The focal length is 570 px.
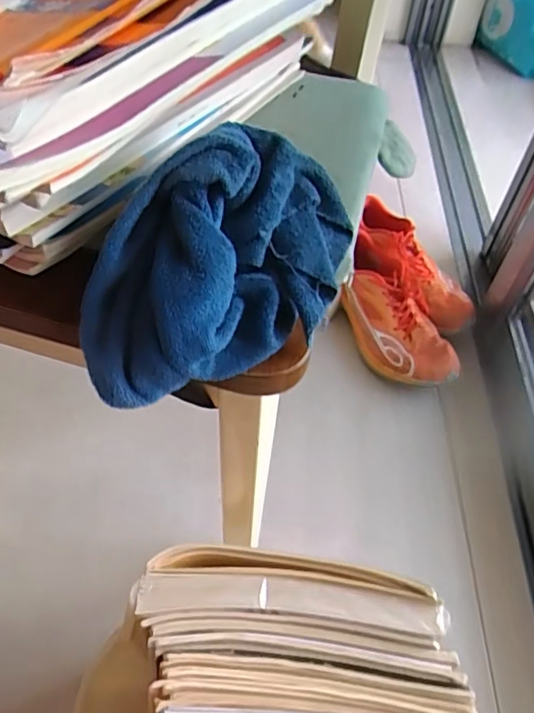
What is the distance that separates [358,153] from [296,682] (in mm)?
432

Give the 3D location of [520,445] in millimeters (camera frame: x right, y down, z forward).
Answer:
(347, 122, 777)

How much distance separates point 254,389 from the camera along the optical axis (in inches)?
11.93

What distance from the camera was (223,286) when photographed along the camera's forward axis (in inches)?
10.60

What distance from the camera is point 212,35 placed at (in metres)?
0.318

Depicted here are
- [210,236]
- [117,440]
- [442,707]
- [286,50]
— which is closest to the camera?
[210,236]

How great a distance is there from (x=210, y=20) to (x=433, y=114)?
157.0cm

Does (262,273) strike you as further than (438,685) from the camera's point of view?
No

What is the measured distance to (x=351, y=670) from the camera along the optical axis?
33.7cm

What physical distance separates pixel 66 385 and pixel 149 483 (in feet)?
0.568

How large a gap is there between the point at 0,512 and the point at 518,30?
5.156ft

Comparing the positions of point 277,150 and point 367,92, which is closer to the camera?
point 277,150

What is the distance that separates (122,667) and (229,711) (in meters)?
0.200

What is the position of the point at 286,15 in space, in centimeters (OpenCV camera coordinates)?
(1.3, -22.3, 37.1)

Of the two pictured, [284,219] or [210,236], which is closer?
[210,236]

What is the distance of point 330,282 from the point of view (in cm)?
30.0

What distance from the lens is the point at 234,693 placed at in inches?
12.86

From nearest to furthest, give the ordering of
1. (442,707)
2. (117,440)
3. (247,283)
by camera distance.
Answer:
(247,283), (442,707), (117,440)

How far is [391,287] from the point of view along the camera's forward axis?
0.835 meters

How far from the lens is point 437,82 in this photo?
162.0 centimetres

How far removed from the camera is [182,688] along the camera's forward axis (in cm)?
32.3

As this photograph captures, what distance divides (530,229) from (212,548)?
666 mm

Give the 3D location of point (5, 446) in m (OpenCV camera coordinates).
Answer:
(-0.334, 0.116, 0.725)
